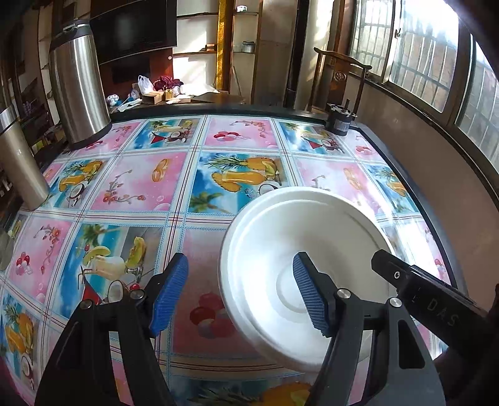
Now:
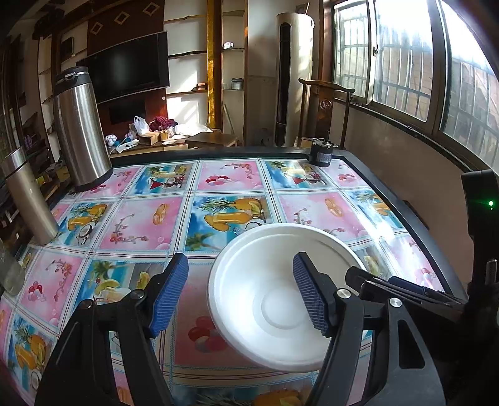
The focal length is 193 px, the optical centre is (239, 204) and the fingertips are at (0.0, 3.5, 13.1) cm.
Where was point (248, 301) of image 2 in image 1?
[262, 278]
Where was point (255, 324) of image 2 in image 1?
[269, 306]
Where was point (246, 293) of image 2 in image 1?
[260, 268]
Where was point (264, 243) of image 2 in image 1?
[283, 209]
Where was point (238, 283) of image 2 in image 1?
[251, 256]
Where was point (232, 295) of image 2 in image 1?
[245, 271]
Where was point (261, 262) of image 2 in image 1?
[278, 231]
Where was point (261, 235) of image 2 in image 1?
[279, 201]
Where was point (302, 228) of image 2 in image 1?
[327, 195]
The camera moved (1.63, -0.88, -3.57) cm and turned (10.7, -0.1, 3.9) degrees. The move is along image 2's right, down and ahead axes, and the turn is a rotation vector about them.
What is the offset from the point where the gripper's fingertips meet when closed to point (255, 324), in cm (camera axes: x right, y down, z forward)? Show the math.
Same point in image 1: (269, 306)
Lens distortion: too large to triangulate
Depth by eye ≈ 15.9 cm
Right of the camera ≈ 1.6 cm
Down from the camera ≈ 11.5 cm
Offset = (right, down, depth) - fingertips = (1.6, 11.5, 15.9) - (0.0, 3.5, 13.1) = (1.6, 8.0, 2.8) cm
Between the fingers? no
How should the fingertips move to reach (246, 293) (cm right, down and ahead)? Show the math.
Same point in image 1: (260, 268)
Lens distortion: small
Without the rotation = (260, 268) rotated by (-10.7, 0.1, -3.9) degrees = (268, 309)
Disparity in x = 268 - 246 = 22 px
Pixels from centre = 268 - 239 = 29 px
Depth = (focal length × move right - pixels from centre × move ahead) / disparity = (193 × 1.63 - 29 × (-3.57)) / 22 = (314.59 - (-103.53)) / 22 = 418.12 / 22 = 19.0 cm
Right of the camera ≈ 0.7 cm
Down from the camera ≈ 9.4 cm
Offset = (right, down, depth) - fingertips = (0.7, 9.4, 19.0) - (0.0, 3.5, 13.1) = (0.7, 5.9, 5.9) cm
Between the fingers? no
